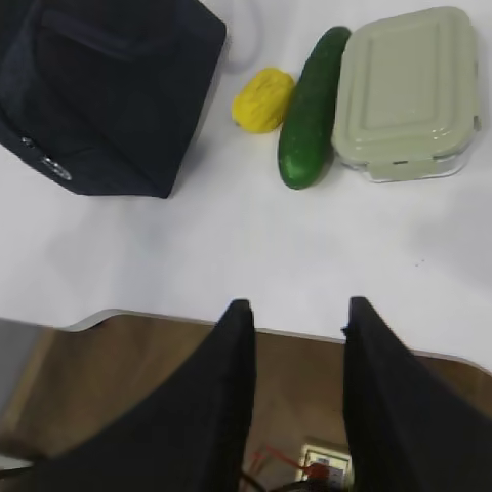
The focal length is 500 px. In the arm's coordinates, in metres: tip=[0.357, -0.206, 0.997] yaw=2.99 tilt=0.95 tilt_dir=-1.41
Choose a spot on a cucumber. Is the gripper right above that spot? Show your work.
Cucumber: pixel (312, 107)
Spot straight below the gripper: (444, 421)
Gap right in the image ≈ -0.070 m
Gap up in the image ≈ 0.252 m
Image right, in the arm's axes = (cos(yaw), sin(yaw)) = (cos(2.99), sin(2.99)) = (-0.989, 0.151)
Image up, in the arm's axes = (-sin(yaw), cos(yaw)) = (-0.151, -0.989)
Move = gap right × image right + gap up × image up = -0.070 × (-0.989, 0.151) + 0.252 × (-0.151, -0.989) = (0.031, -0.260) m
New position = tip + move = (0.357, -0.206) + (0.031, -0.260) = (0.388, -0.466) m
Length of the move = √(0.031² + (-0.260)²) = 0.262 m
Lined up (within 0.02 m)? 0.262 ≥ 0.02, so no
